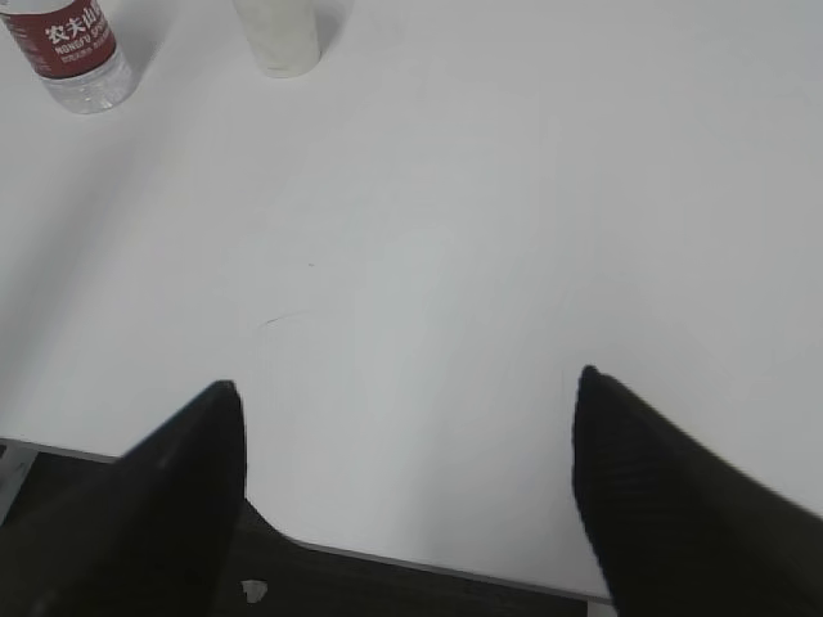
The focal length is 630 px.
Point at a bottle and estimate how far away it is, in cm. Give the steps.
Location: (280, 26)
Opposite edges: (248, 38), (316, 38)
Span in pixels = 316 - 248 = 68 px
Real span ≈ 5.5 cm
Distance from the camera = focal length * real span / span in pixels = 630 * 5.5 / 68 = 51.0 cm
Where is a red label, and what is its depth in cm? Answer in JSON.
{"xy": [67, 41], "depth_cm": 44.6}
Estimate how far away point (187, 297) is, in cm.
40.4
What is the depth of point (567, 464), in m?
0.33
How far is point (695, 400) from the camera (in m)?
0.35
